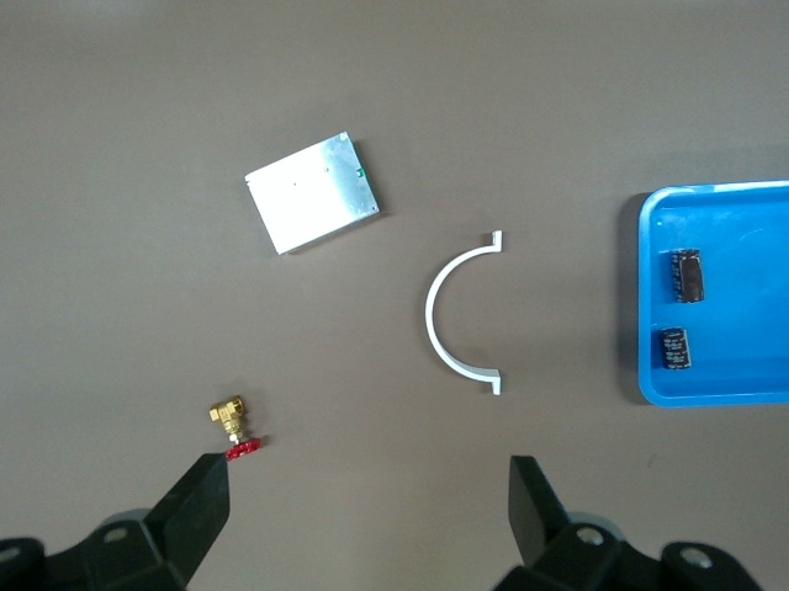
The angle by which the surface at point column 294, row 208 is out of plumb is 88°.
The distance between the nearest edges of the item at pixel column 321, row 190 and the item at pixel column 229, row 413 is 20.0 cm.
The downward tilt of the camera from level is 84°.
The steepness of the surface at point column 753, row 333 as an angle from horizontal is 0°.
